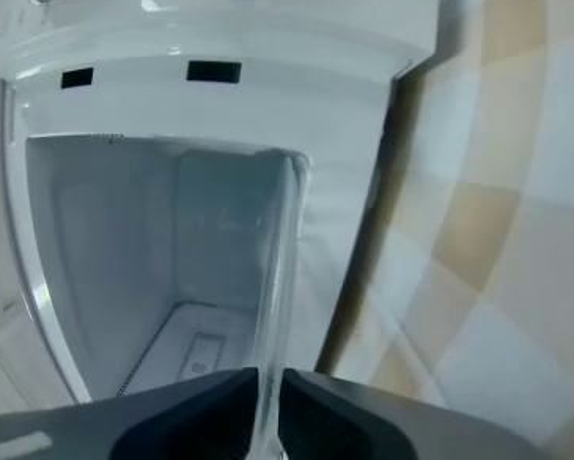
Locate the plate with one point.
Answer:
[282,267]

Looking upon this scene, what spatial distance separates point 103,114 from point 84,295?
0.557 ft

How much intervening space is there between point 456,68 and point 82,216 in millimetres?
275

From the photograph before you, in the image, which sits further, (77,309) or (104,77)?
(77,309)

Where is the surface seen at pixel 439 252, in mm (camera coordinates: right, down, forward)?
(60, 8, 84)

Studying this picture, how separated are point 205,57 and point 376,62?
79mm

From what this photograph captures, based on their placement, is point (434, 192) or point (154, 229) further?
point (154, 229)

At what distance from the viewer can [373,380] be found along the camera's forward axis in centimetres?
10.9

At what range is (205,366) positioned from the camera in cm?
31.4

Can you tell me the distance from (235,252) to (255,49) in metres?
0.323

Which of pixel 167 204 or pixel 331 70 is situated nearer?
pixel 331 70

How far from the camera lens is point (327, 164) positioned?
11.3 centimetres

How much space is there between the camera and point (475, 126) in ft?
0.230

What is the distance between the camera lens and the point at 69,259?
0.516 ft

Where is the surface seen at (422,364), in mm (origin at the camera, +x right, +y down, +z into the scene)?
(54, 52, 78)

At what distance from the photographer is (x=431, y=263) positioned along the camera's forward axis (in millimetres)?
88

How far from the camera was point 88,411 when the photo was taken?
4.9cm

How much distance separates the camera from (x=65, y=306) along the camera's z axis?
0.483ft
